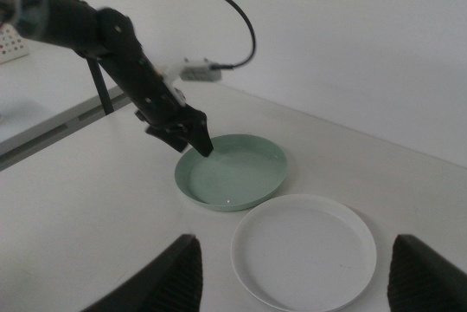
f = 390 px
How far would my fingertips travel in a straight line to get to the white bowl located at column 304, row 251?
413 mm
